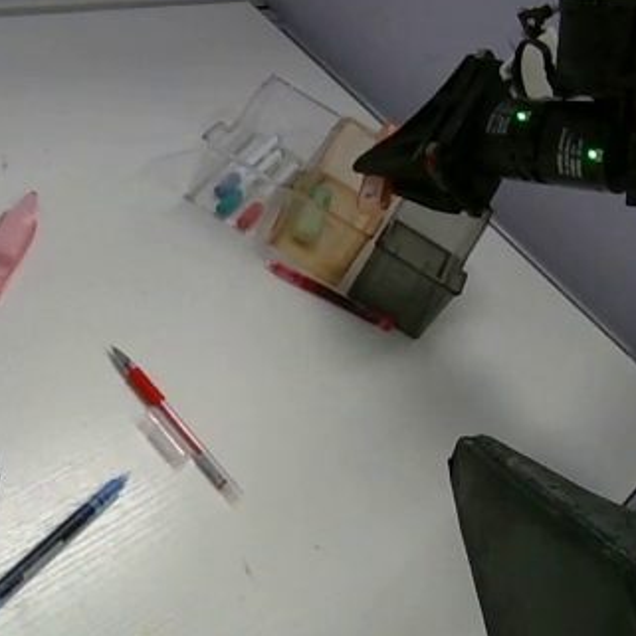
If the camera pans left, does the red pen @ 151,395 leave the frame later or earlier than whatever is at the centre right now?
Later.
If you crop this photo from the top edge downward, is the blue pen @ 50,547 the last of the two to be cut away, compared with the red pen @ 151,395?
Yes.
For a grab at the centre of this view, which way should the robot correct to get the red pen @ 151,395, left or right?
Left.
